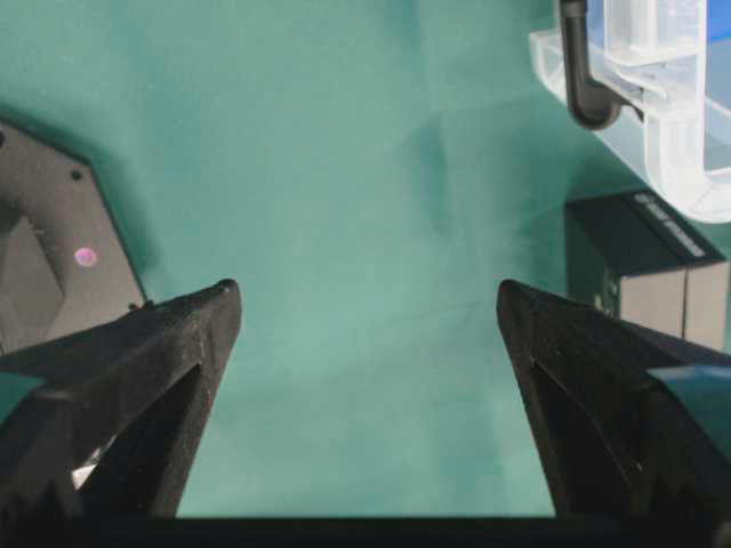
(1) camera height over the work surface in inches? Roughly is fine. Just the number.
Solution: 15
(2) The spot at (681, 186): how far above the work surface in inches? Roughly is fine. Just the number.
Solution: 6
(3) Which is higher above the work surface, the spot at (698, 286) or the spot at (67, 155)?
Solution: spot at (698, 286)
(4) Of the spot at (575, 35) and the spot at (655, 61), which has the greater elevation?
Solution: spot at (655, 61)
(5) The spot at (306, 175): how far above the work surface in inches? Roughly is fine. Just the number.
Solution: 0
